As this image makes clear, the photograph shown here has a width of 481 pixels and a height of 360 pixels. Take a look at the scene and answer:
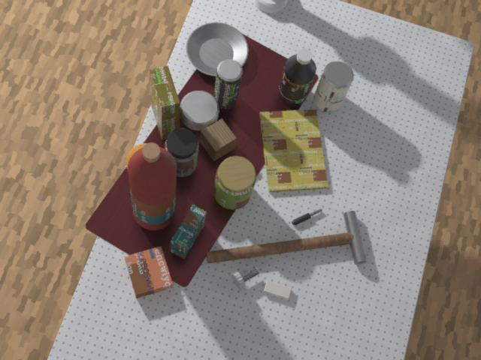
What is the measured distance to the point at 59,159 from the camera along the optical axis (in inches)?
94.74

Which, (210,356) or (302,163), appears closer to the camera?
(210,356)

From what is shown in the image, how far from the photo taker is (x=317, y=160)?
64.66 inches

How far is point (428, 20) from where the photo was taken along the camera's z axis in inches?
107.49

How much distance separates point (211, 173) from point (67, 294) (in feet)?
2.81

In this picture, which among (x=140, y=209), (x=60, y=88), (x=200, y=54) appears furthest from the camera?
(x=60, y=88)

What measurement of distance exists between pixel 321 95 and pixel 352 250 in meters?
0.35

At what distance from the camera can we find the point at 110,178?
2.40 metres

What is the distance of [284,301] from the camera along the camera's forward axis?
153.1 cm

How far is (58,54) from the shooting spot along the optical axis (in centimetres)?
254.5

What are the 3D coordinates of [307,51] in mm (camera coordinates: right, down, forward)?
(139, -266, 1556)

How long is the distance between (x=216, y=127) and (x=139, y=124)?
924 millimetres

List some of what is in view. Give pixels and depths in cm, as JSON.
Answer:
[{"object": "jar", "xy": [234, 182], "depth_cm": 149.5}, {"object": "block", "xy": [277, 290], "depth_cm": 152.5}]

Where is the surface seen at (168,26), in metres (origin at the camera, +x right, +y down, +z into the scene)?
(-0.250, -0.535, 2.623)

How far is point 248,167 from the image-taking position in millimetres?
1510

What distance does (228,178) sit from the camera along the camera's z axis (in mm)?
1497

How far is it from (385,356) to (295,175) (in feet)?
1.38

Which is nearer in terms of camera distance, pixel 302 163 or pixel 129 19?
pixel 302 163
